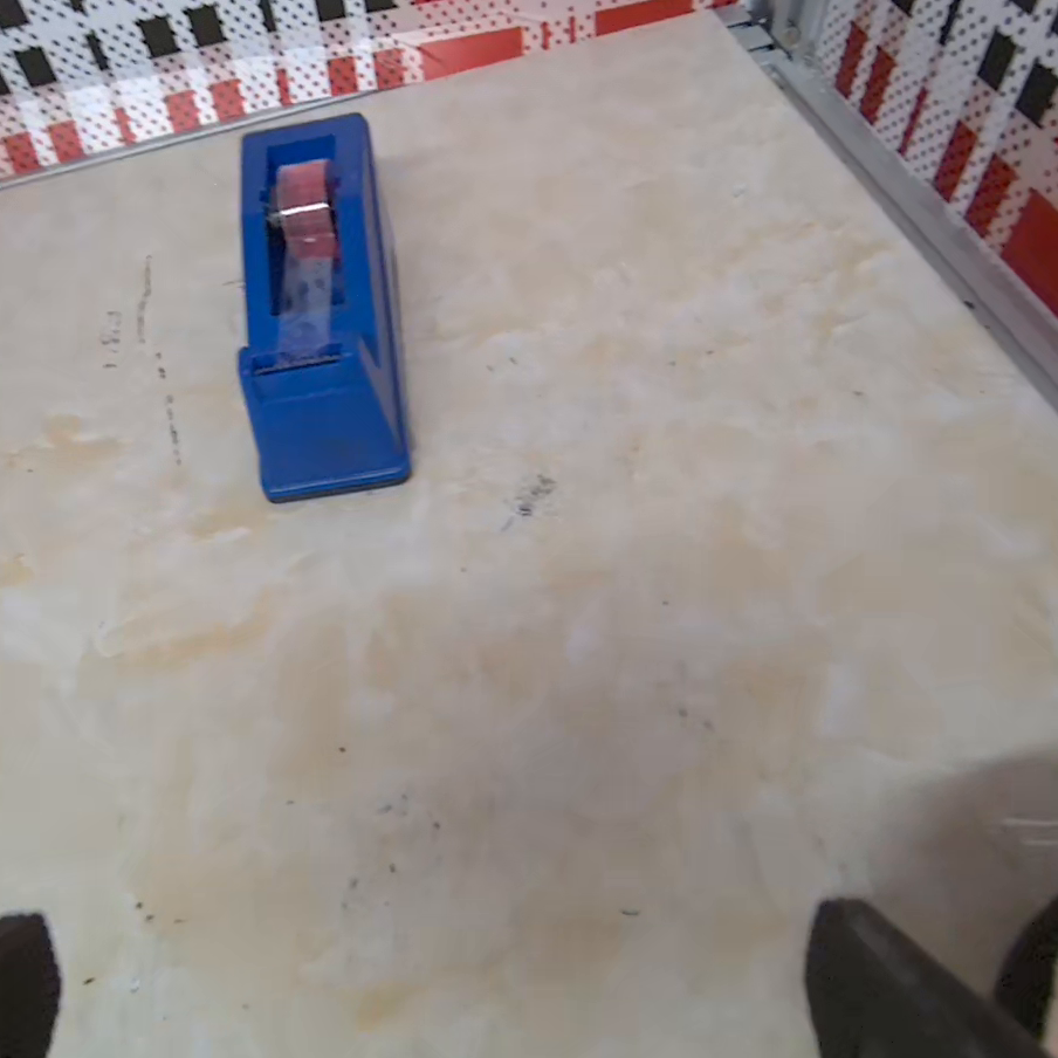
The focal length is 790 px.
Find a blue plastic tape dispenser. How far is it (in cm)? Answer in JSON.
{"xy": [324, 397], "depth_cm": 28.6}
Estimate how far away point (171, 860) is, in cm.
25.7
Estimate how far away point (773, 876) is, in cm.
23.3
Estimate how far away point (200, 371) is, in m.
0.38
